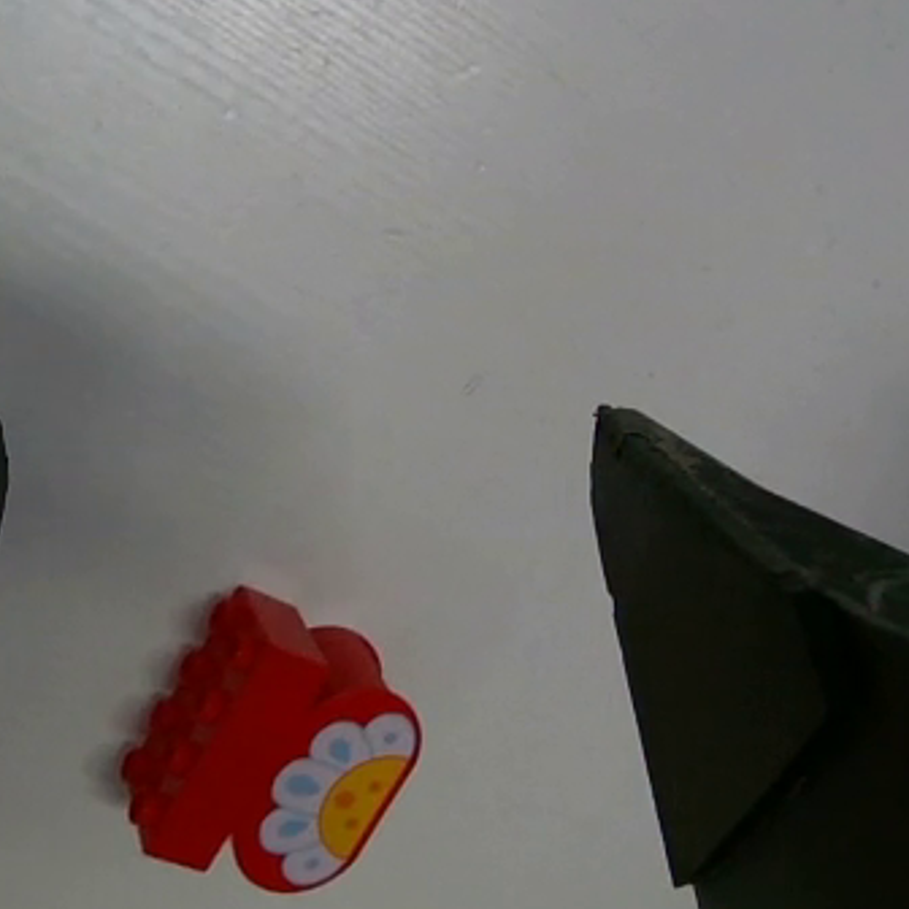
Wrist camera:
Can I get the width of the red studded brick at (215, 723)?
roughly 3.5 cm

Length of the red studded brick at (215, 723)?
roughly 6.9 cm

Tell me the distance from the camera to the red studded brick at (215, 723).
roughly 26.4 cm

